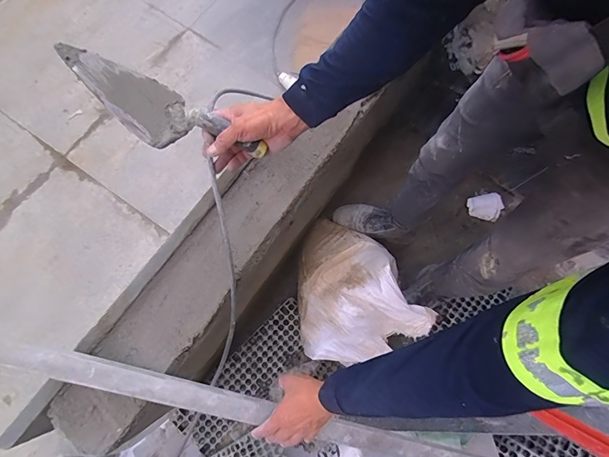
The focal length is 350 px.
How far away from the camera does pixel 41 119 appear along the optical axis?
1.166 metres

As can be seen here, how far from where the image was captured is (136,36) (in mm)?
1287

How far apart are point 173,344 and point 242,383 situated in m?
0.536

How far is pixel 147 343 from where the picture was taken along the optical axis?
0.591 metres

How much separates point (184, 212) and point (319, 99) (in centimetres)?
73.0

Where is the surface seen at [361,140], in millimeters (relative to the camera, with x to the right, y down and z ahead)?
(178, -271, 1121)

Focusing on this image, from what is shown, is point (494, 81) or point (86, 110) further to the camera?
point (86, 110)

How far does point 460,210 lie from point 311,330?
742 mm

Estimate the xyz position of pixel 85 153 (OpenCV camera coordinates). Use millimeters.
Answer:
(-712, -238, 1140)

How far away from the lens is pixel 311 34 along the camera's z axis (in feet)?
4.313

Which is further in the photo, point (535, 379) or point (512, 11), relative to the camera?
point (512, 11)

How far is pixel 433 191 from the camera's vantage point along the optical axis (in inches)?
36.05

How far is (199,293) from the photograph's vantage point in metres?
0.623

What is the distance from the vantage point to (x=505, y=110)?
61.3 cm

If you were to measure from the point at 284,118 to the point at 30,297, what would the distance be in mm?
969

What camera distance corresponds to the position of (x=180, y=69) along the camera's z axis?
123.8 centimetres

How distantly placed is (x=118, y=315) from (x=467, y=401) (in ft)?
1.802

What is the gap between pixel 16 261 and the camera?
1.015m

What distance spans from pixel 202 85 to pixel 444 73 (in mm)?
792

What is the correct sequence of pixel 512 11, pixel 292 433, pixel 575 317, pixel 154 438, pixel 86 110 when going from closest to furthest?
pixel 575 317
pixel 512 11
pixel 292 433
pixel 154 438
pixel 86 110

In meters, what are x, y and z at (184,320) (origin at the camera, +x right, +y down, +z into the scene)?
(-0.213, 0.165, 0.606)

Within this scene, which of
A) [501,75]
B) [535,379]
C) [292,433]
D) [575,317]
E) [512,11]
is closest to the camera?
[575,317]
